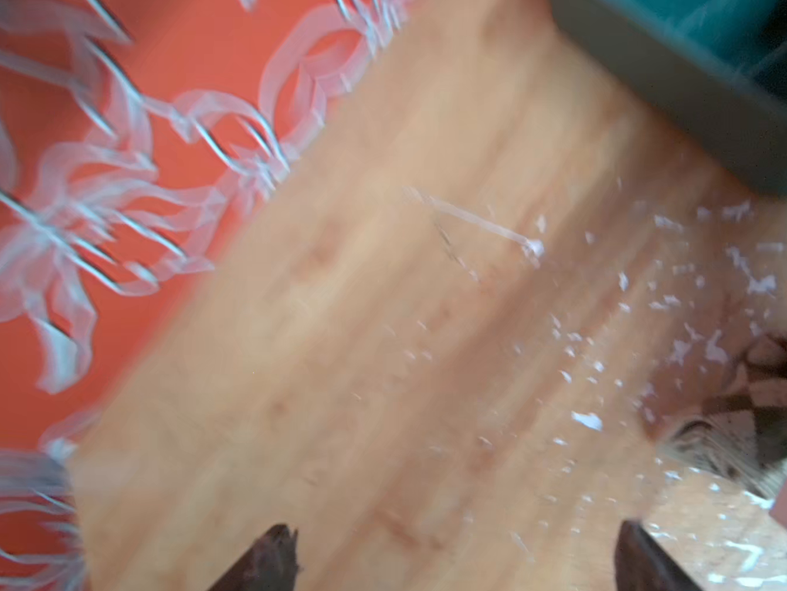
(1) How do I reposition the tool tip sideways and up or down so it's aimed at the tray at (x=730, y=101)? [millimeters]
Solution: 172 mm right / 91 mm up
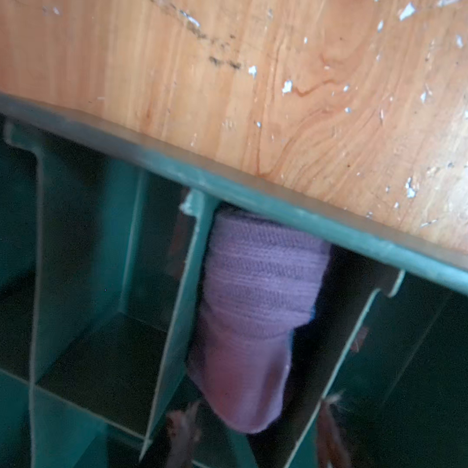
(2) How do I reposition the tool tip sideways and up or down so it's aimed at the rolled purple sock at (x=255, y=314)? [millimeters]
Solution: 3 mm right / 20 mm up
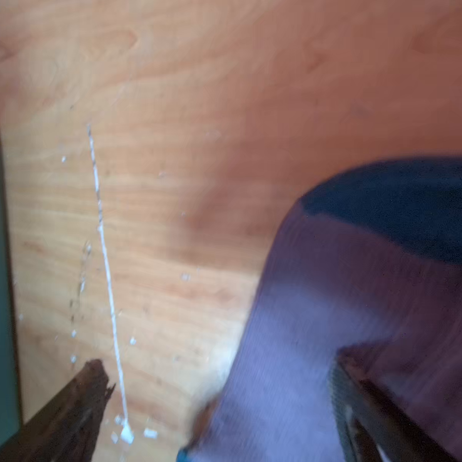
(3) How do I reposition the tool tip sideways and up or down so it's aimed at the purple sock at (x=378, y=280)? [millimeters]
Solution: 56 mm right / 31 mm up
